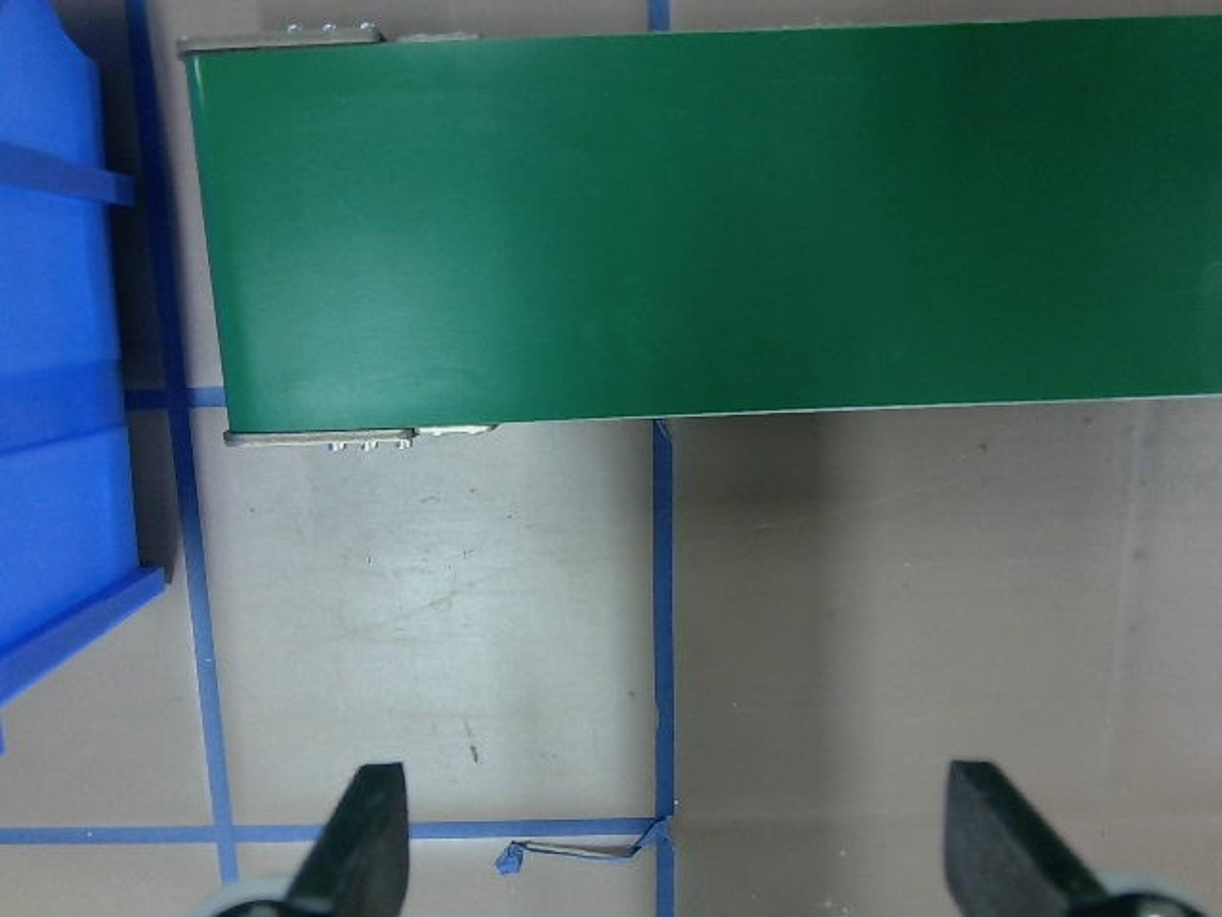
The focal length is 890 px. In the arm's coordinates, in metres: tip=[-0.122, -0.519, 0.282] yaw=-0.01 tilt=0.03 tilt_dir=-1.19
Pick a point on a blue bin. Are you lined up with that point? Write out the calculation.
Blue bin: at (73, 577)
Going straight down, the gripper lands at: (638, 496)
Offset right in the image: about -0.252 m
Offset up in the image: about -0.019 m
Image right, in the arm's axes = (cos(yaw), sin(yaw)) = (cos(-0.01), sin(-0.01)) = (1.000, -0.010)
Image up, in the arm's axes = (-sin(yaw), cos(yaw)) = (0.010, 1.000)
Move = offset right * image right + offset up * image up = -0.252 * (1.000, -0.010) + (-0.019) * (0.010, 1.000) = (-0.252, -0.016) m
Target = tip + move = (-0.122, -0.519) + (-0.252, -0.016) = (-0.374, -0.535) m
Length of the move = sqrt((-0.252)^2 + (-0.016)^2) = 0.253 m
Lined up (within 0.02 m)? 0.253 >= 0.02, so no
